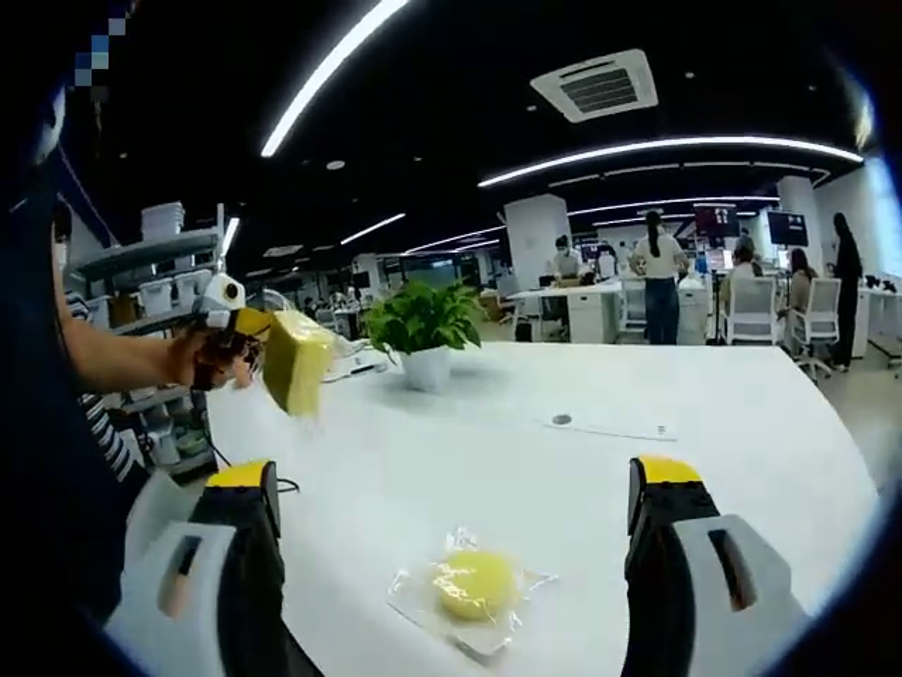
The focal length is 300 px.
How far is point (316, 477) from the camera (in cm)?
47.3
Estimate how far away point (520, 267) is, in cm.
544.9
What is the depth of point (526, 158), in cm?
352.6
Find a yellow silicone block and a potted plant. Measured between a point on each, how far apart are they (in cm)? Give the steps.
Yellow silicone block: pixel (299, 346), depth ≈ 23.1 cm
Potted plant: pixel (424, 320), depth ≈ 82.1 cm
Difference across the image ≈ 6.9 cm
Depth difference = 82.1 - 23.1 = 59.0 cm
Straight-line distance = √(difference across the image² + depth difference²) = √(6.9² + 59.0²) = 59.4 cm
